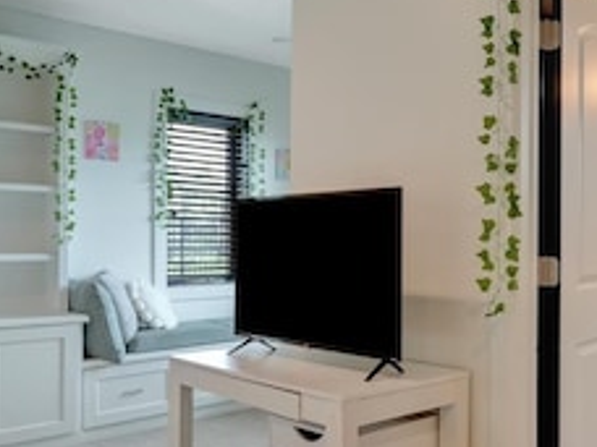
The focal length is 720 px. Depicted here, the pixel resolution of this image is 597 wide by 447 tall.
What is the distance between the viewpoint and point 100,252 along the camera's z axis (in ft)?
17.9

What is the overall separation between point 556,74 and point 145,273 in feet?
13.2

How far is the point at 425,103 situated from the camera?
8.11ft

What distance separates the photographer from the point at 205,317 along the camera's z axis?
19.9 feet

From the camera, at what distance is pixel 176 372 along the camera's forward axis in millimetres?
2815

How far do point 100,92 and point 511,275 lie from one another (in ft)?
13.2

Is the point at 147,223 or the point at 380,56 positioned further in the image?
the point at 147,223

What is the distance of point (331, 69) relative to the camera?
2892 millimetres

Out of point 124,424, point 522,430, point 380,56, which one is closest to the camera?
point 522,430

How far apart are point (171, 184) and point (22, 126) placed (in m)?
1.19

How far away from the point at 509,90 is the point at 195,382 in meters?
1.52

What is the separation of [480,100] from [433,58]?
10.7 inches

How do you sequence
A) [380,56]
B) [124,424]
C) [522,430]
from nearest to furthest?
[522,430] < [380,56] < [124,424]

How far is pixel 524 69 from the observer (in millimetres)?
2138

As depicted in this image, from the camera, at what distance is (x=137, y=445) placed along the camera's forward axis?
15.5ft

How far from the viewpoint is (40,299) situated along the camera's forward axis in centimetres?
505

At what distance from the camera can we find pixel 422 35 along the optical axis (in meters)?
2.48

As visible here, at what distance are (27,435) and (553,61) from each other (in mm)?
3748

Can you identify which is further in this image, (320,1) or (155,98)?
(155,98)

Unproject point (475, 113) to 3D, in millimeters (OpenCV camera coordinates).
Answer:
(590, -363, 2286)

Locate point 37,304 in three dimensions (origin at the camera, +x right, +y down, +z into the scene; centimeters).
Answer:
(-153, 51, 506)

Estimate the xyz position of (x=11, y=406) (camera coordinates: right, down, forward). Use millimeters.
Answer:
(-1512, 1031, 4567)

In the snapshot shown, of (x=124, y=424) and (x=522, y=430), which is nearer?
(x=522, y=430)
